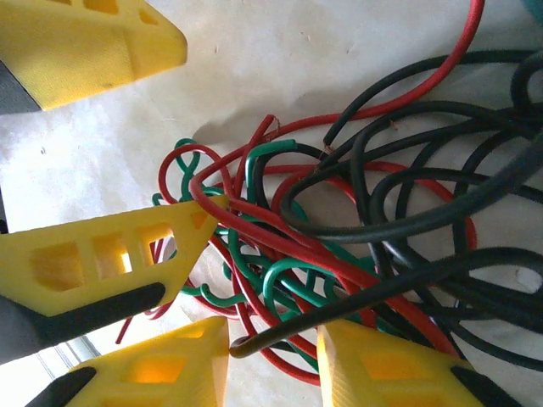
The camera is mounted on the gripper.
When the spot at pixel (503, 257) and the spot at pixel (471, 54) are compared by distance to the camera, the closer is the spot at pixel (503, 257).
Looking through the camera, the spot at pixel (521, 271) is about 4 inches away.
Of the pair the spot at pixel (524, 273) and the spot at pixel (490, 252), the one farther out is the spot at pixel (524, 273).
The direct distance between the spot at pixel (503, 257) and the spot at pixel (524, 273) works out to 2 inches.
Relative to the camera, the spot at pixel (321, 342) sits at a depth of 3 inches.
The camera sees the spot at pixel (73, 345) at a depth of 9 inches.
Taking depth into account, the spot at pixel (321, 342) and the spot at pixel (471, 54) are 4 inches apart.
